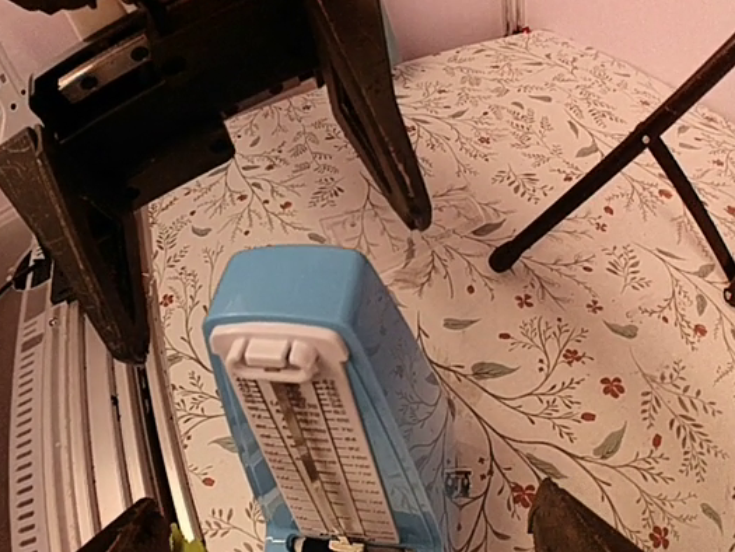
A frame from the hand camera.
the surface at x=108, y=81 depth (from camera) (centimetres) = 13.2
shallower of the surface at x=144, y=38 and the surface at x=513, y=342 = surface at x=144, y=38
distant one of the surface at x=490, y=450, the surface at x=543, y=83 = surface at x=543, y=83
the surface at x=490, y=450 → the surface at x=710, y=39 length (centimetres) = 58.5
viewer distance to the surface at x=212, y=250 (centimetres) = 43.4
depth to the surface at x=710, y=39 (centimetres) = 45.7
